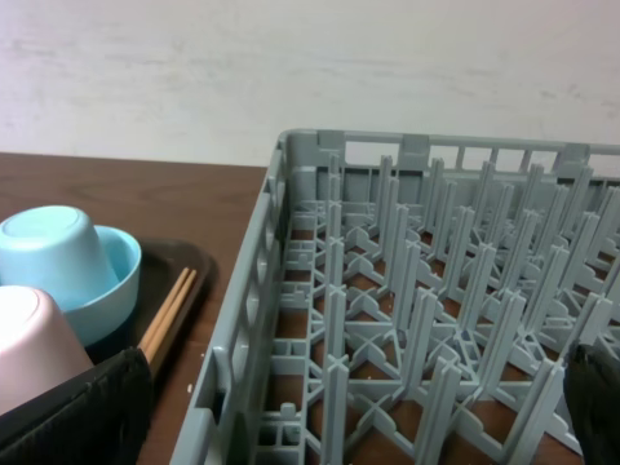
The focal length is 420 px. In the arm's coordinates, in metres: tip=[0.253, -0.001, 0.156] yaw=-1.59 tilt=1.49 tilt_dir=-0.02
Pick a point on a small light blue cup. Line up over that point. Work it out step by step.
Small light blue cup: at (49, 257)
Spot straight below the gripper: below the picture
Offset right in the picture ≈ -0.191 m
Offset up in the picture ≈ 0.156 m
Picture right, in the arm's axes = (cos(yaw), sin(yaw)) = (cos(-1.59), sin(-1.59)) = (-0.019, -1.000)
Picture up, in the arm's axes = (-sin(yaw), cos(yaw)) = (1.000, -0.019)
Move = offset right × picture right + offset up × picture up = -0.191 × (-0.019, -1.000) + 0.156 × (1.000, -0.019) = (0.160, 0.188) m
Target = tip + move = (0.253, -0.001) + (0.160, 0.188) = (0.413, 0.187) m
Distance to move = √(0.160² + 0.188²) = 0.247 m
Lined up already (within 0.02 m)? 0.247 ≥ 0.02, so no
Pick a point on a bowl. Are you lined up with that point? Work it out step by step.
Bowl: at (96, 318)
Spot straight below the gripper: below the picture
Offset right in the picture ≈ -0.171 m
Offset up in the picture ≈ 0.152 m
Picture right, in the arm's axes = (cos(yaw), sin(yaw)) = (cos(-1.59), sin(-1.59)) = (-0.019, -1.000)
Picture up, in the arm's axes = (-sin(yaw), cos(yaw)) = (1.000, -0.019)
Move = offset right × picture right + offset up × picture up = -0.171 × (-0.019, -1.000) + 0.152 × (1.000, -0.019) = (0.155, 0.168) m
Target = tip + move = (0.253, -0.001) + (0.155, 0.168) = (0.408, 0.167) m
Distance to move = √(0.155² + 0.168²) = 0.229 m
Lined up (within 0.02 m)? 0.229 ≥ 0.02, so no
